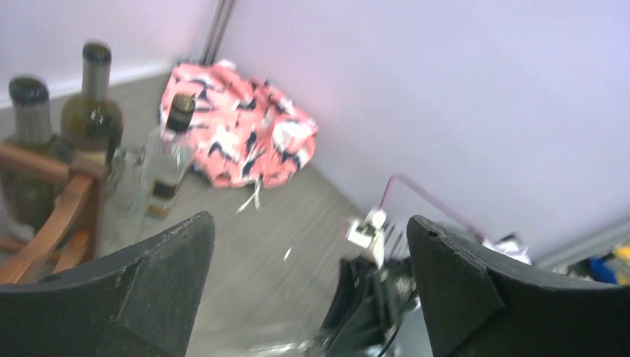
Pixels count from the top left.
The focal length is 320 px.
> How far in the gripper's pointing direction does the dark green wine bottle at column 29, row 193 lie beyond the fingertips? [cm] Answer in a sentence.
Measured along the approach axis, the fingertips are short of the dark green wine bottle at column 29, row 193 by 14.6 centimeters.
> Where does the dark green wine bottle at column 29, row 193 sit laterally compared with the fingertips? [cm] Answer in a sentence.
Compared with the fingertips, the dark green wine bottle at column 29, row 193 sits off to the side by 33.3 centimeters to the left.
